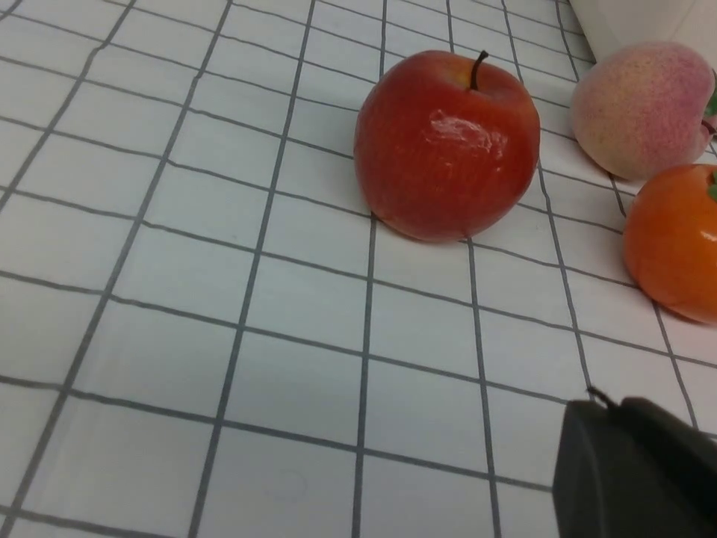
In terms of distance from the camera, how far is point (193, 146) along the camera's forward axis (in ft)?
1.001

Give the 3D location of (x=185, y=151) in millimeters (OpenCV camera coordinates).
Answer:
(-77, -53, 301)

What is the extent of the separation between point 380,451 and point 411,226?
0.100 metres

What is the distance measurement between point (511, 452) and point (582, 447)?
0.149m

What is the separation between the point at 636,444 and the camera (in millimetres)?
98

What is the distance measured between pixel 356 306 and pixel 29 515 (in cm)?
13.6

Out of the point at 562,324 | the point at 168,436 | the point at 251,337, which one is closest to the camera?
the point at 168,436

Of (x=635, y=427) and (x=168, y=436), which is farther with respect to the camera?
(x=168, y=436)

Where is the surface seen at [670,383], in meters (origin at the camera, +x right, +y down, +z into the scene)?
(0.135, 0.050, 0.296)

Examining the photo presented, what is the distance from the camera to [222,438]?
21.0 centimetres

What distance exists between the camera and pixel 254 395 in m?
0.225

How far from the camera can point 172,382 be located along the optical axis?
21.8 centimetres

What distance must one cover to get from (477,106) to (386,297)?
0.275 ft

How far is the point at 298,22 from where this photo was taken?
1.397 feet

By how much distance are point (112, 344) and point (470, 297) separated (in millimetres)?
151

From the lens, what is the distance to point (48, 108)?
0.292 meters

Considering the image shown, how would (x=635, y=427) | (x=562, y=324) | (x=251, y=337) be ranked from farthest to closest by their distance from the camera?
(x=562, y=324)
(x=251, y=337)
(x=635, y=427)

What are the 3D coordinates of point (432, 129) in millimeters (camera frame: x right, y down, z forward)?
(28, -53, 257)

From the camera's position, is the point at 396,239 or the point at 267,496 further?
the point at 396,239

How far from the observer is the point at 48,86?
0.302 metres

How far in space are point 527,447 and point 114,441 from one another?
14.4 centimetres

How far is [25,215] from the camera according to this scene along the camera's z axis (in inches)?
9.67

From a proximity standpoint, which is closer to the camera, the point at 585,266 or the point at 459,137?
the point at 459,137
